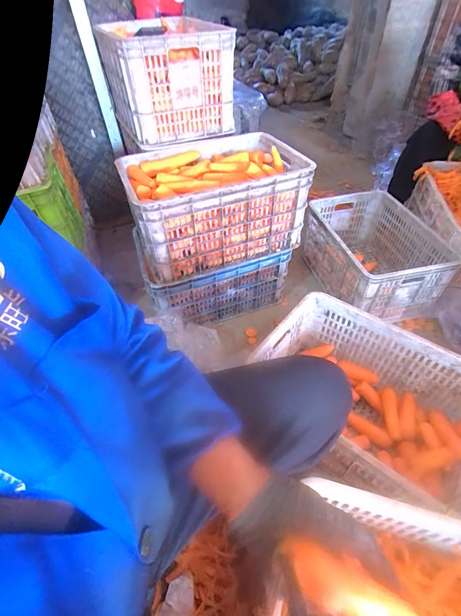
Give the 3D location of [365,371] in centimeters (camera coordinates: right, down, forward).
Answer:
(41.5, 19.5, 92.5)

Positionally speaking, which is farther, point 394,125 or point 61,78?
point 394,125

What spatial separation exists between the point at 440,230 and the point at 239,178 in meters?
0.826

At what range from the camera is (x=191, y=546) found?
694 mm

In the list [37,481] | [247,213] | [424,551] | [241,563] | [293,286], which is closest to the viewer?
[37,481]

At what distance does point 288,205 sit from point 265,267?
9.19 inches

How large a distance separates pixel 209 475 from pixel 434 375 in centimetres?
71.8

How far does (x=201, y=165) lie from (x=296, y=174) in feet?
1.006

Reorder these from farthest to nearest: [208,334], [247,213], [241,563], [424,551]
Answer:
[208,334] > [247,213] > [241,563] > [424,551]

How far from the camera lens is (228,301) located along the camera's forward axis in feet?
3.727

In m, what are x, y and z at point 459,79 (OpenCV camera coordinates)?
(0.965, -0.963, 1.270)

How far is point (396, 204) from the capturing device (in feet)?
4.111

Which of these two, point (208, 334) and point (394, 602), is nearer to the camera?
point (394, 602)

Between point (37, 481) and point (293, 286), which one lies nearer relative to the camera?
point (37, 481)

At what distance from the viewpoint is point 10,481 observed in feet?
0.564

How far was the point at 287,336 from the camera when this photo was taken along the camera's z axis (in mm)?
884

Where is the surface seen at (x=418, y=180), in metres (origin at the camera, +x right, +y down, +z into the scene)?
(0.867, -0.585, 1.389)

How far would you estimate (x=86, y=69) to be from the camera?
135.3cm

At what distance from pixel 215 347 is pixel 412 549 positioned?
0.688 m

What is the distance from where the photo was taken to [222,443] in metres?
0.332

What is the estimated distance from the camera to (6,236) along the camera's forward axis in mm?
217

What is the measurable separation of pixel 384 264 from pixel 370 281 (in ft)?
1.528

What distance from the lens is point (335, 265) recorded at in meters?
1.186
